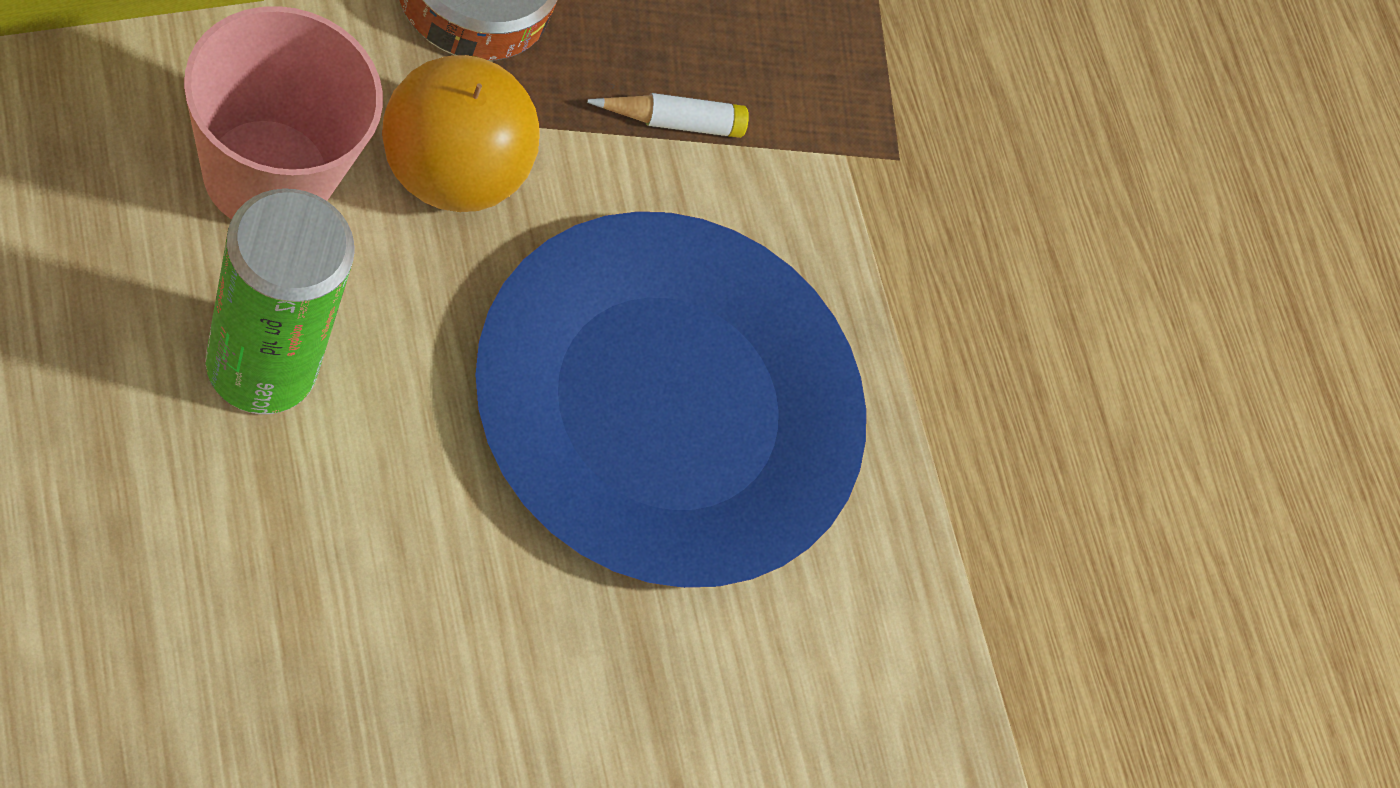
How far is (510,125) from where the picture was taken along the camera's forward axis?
0.934 meters

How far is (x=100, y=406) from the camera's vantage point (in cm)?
88.8

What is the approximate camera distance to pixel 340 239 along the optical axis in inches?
31.85

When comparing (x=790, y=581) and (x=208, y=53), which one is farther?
(x=790, y=581)

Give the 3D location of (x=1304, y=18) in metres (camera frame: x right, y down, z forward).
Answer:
(0.802, -0.498, 2.534)

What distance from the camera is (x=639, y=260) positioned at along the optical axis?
3.257 ft

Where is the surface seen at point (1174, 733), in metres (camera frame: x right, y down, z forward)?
(0.510, 0.365, 2.055)

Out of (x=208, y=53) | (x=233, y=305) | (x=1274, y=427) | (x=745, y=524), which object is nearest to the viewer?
(x=233, y=305)

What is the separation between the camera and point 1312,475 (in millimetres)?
2245

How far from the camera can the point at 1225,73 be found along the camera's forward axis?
2.453 m

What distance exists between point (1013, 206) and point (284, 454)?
1.496 m

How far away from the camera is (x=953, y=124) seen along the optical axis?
2.288 metres

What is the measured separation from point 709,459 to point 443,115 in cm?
21.6

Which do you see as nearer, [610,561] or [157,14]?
[610,561]

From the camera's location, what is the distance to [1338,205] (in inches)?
95.39

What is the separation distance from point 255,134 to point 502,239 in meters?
0.134

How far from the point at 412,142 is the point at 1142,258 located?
59.96 inches
